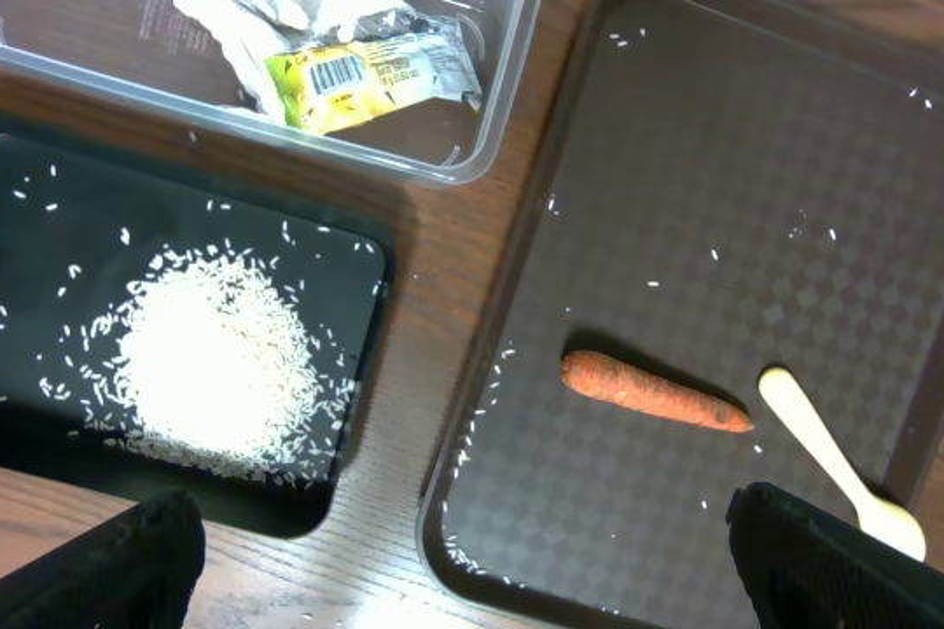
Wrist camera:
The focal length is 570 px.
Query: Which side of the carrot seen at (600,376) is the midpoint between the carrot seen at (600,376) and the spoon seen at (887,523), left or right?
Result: right
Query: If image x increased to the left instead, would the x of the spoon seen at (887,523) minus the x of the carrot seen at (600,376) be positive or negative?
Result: negative
